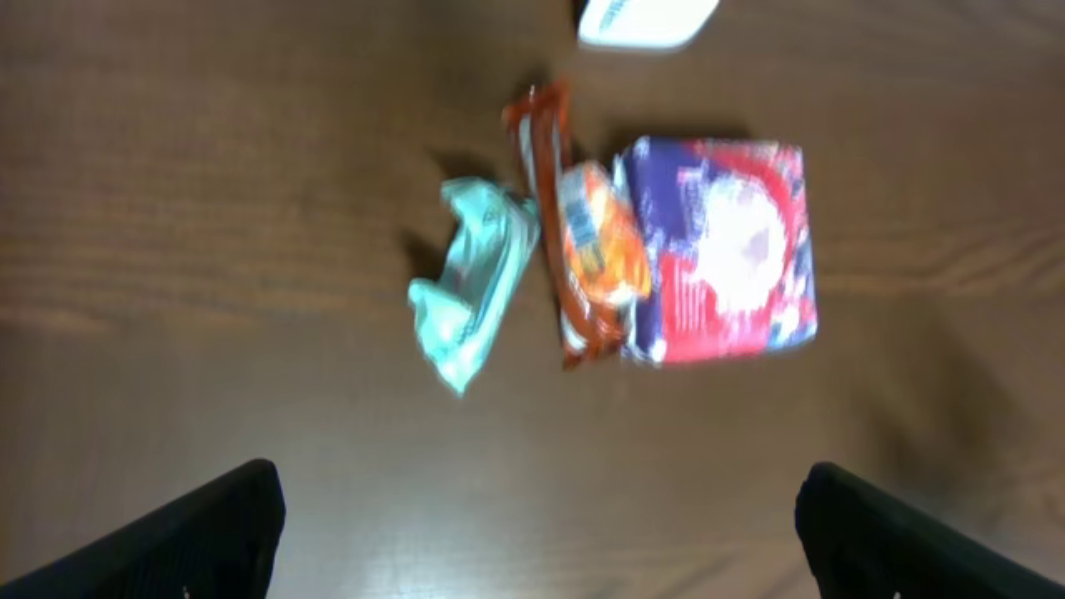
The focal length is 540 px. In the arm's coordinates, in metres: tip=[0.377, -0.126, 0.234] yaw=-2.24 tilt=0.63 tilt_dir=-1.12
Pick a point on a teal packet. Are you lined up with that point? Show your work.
Teal packet: pixel (460, 301)
Where the gripper would land if it went straight down: (413, 395)
Gap right in the picture: about 0.019 m
Gap up in the picture: about 0.052 m
Picture right, in the arm's axes = (cos(yaw), sin(yaw)) = (cos(-2.24), sin(-2.24)) = (-0.620, -0.784)
Picture up, in the arm's axes = (-sin(yaw), cos(yaw)) = (0.784, -0.620)
Move = gap right * picture right + gap up * picture up = 0.019 * (-0.620, -0.784) + 0.052 * (0.784, -0.620) = (0.029, -0.047) m
New position = tip + move = (0.377, -0.126) + (0.029, -0.047) = (0.406, -0.173) m
Distance to move = sqrt(0.029^2 + (-0.047)^2) = 0.055 m
Lined up (within 0.02 m)? 0.055 >= 0.02, so no
